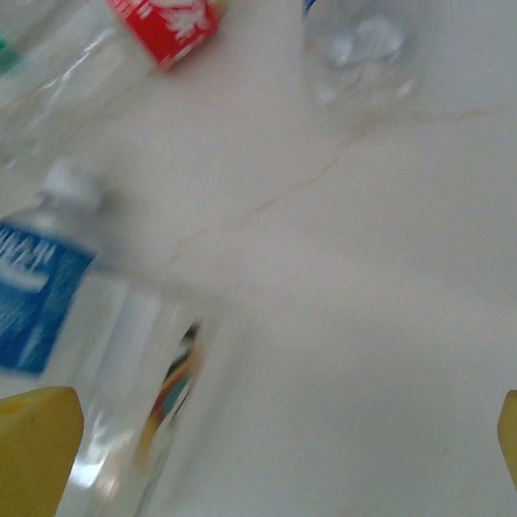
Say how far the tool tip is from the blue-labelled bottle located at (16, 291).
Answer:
About 169 mm.
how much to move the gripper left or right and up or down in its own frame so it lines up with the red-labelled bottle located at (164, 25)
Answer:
Left 69 mm / up 83 mm.
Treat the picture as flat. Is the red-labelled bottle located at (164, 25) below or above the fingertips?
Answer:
Above.
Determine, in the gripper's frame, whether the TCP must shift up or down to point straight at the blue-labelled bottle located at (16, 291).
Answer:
Down.
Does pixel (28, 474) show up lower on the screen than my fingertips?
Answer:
Yes.
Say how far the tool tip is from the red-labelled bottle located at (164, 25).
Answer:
About 221 mm.
